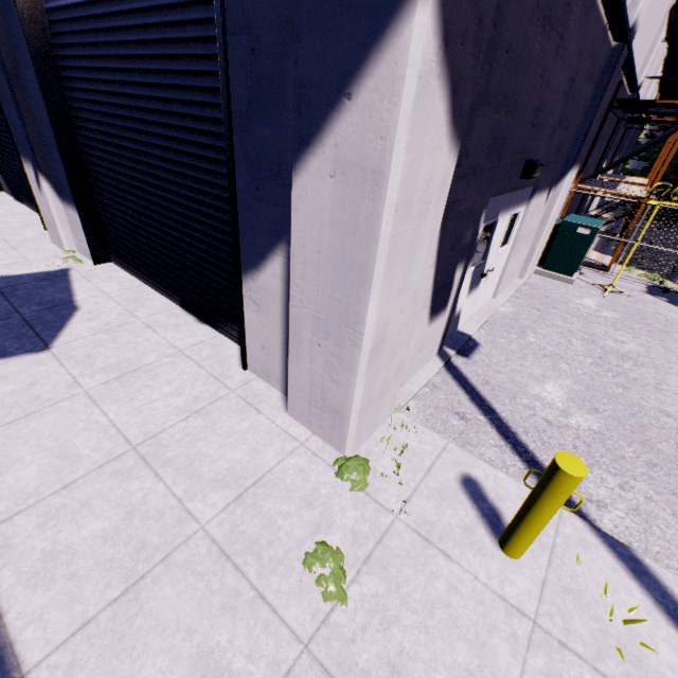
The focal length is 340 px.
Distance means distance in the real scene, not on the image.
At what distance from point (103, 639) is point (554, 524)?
386cm

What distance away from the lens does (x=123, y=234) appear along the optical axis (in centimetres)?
652

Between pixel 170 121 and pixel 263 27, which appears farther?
pixel 170 121

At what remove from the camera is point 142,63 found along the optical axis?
4.20 metres

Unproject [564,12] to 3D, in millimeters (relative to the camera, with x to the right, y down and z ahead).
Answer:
(2611, -3790, 3932)

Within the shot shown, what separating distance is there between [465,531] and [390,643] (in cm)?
117

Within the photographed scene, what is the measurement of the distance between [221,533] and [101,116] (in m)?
6.35

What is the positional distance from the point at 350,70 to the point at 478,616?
400 centimetres

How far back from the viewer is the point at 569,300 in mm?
8539

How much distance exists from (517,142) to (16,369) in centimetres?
724

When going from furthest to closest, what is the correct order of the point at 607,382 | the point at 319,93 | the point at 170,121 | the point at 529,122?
the point at 607,382 > the point at 529,122 > the point at 170,121 > the point at 319,93

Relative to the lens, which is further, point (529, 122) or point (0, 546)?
point (529, 122)

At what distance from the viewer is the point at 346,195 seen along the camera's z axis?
2488 mm

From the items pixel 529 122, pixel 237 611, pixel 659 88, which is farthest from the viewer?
pixel 659 88

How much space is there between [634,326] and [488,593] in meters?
7.62

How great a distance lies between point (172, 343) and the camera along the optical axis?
5184 mm

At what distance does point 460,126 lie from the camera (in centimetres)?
262

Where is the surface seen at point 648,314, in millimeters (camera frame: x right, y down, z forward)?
(7577, -609, 8289)

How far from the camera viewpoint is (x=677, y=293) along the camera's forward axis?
31.9 feet

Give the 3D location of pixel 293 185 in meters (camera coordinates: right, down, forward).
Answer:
(-0.37, -1.25, 2.77)

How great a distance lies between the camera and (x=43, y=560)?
8.72 feet

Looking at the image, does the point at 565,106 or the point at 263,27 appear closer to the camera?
the point at 263,27

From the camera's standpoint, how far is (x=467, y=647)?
96.8 inches
